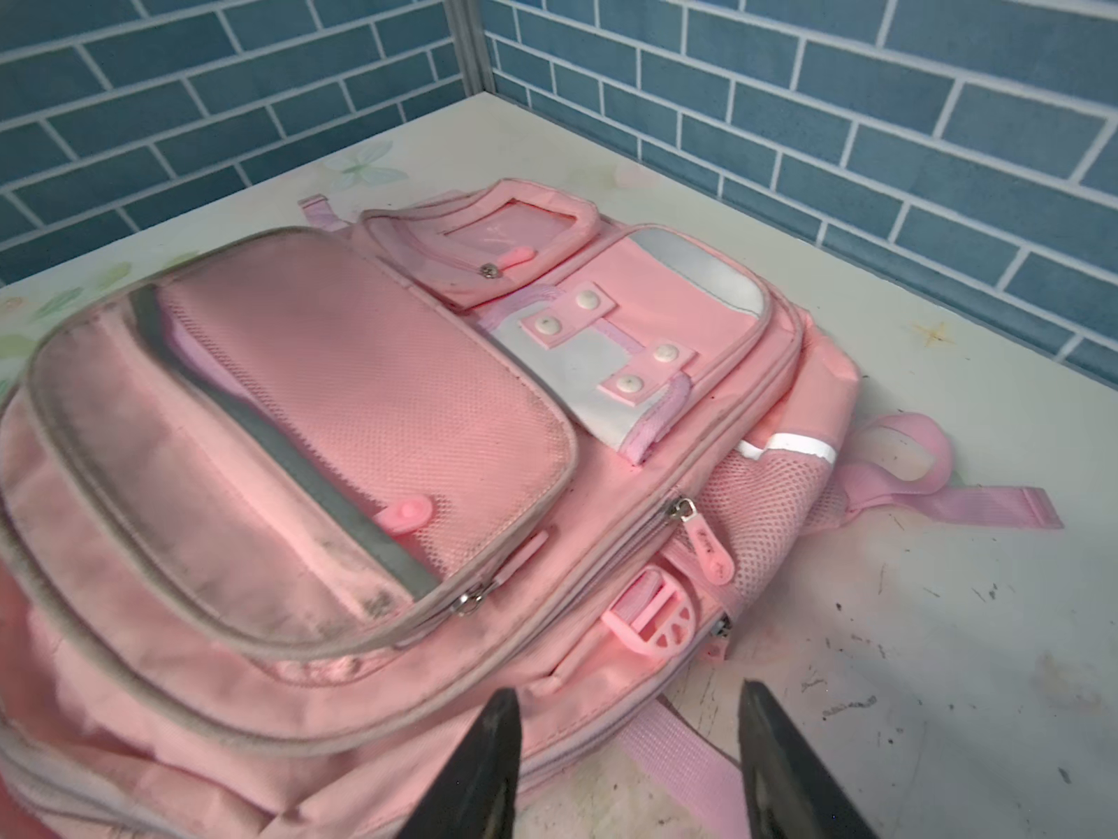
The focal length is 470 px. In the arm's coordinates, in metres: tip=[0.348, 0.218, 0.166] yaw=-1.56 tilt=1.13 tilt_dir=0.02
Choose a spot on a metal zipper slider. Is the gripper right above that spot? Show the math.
Metal zipper slider: at (715, 561)
Spot straight below the gripper: (625, 780)
Error right in the image ~ 0.042 m
Error up in the image ~ 0.071 m
Image right, in the arm's axes = (cos(yaw), sin(yaw)) = (cos(-1.56), sin(-1.56)) = (0.011, -1.000)
Image up, in the arm's axes = (-sin(yaw), cos(yaw)) = (1.000, 0.011)
Move = error right * image right + error up * image up = 0.042 * (0.011, -1.000) + 0.071 * (1.000, 0.011) = (0.071, -0.041) m
Target = tip + move = (0.348, 0.218) + (0.071, -0.041) = (0.419, 0.177) m
Length of the move = sqrt(0.071**2 + (-0.041)**2) = 0.082 m
Lined up (within 0.02 m)? 0.082 >= 0.02, so no
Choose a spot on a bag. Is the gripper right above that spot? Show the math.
Bag: at (430, 456)
Spot straight below the gripper: (625, 780)
Error right in the image ~ -0.081 m
Error up in the image ~ 0.102 m
Image right, in the arm's axes = (cos(yaw), sin(yaw)) = (cos(-1.56), sin(-1.56)) = (0.011, -1.000)
Image up, in the arm's axes = (-sin(yaw), cos(yaw)) = (1.000, 0.011)
Move = error right * image right + error up * image up = -0.081 * (0.011, -1.000) + 0.102 * (1.000, 0.011) = (0.101, 0.082) m
Target = tip + move = (0.348, 0.218) + (0.101, 0.082) = (0.449, 0.300) m
Length of the move = sqrt(0.101**2 + 0.082**2) = 0.130 m
Lined up (within 0.02 m)? 0.130 >= 0.02, so no
